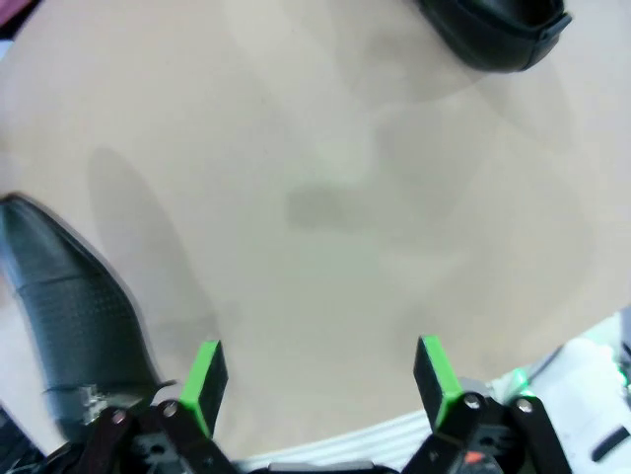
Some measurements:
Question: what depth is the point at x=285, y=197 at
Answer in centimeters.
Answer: Its depth is about 28.5 centimeters.

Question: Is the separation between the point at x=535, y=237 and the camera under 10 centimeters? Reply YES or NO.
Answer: NO.

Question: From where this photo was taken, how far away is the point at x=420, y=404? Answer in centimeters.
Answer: Looks like 34.4 centimeters.

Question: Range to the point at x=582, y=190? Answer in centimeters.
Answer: Roughly 24.9 centimeters.

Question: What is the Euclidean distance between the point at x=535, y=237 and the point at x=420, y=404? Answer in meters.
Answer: ~0.206 meters

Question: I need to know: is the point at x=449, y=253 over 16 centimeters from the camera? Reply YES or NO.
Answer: YES.

